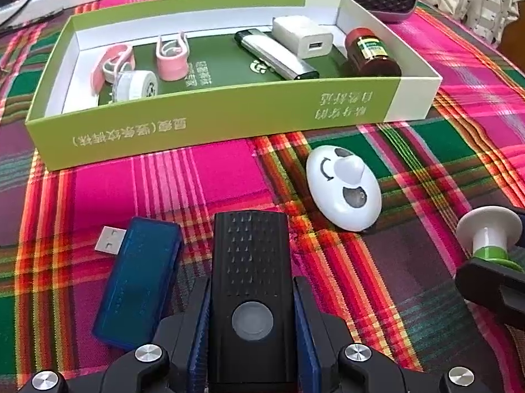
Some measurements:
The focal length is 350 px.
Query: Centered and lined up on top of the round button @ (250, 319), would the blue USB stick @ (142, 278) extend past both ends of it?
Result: Yes.
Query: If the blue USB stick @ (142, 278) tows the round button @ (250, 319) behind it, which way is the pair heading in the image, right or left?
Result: Left.
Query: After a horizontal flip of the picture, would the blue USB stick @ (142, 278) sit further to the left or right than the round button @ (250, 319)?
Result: Right.
